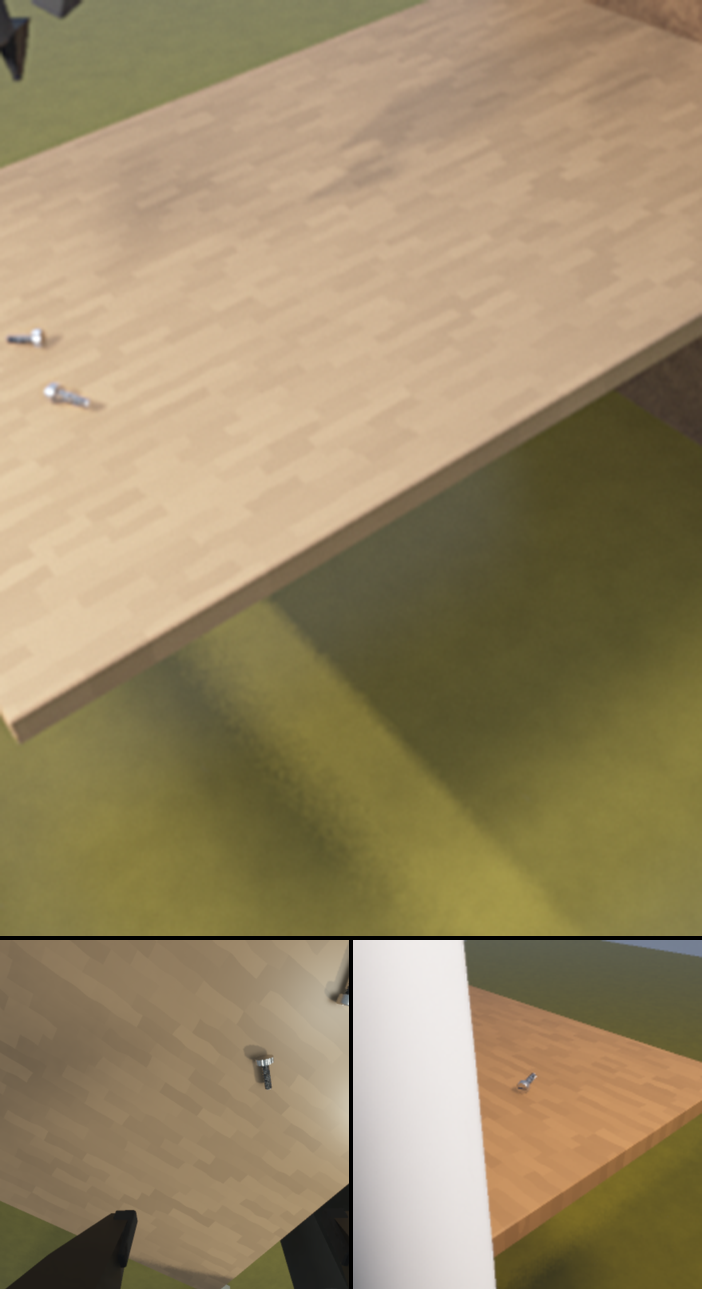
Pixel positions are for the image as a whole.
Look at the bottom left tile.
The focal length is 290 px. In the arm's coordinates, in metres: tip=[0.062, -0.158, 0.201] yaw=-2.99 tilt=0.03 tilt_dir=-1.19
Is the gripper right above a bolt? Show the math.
Bolt: at (265, 1069)
Spot straight below the gripper: (212, 1064)
Offset right in the picture ≈ 0.056 m
Offset up in the picture ≈ -0.003 m
Picture right, in the arm's axes = (cos(yaw), sin(yaw)) = (cos(-2.99), sin(-2.99)) = (-0.989, -0.151)
Picture up, in the arm's axes = (-sin(yaw), cos(yaw)) = (0.151, -0.989)
Move = offset right * picture right + offset up * picture up = 0.056 * (-0.989, -0.151) + (-0.003) * (0.151, -0.989) = (-0.056, -0.005) m
Target = tip + move = (0.062, -0.158) + (-0.056, -0.005) = (0.006, -0.163) m
Length of the move = sqrt((-0.056)^2 + (-0.005)^2) = 0.056 m
Lined up (within 0.02 m)? 0.056 >= 0.02, so no
